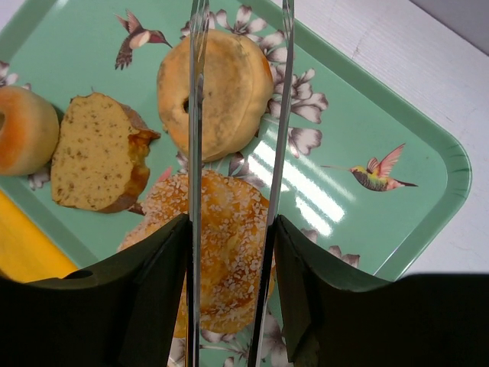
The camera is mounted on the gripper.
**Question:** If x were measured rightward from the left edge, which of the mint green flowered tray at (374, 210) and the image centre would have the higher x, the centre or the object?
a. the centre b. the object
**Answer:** b

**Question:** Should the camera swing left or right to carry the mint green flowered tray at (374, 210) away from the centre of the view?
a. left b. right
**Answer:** a

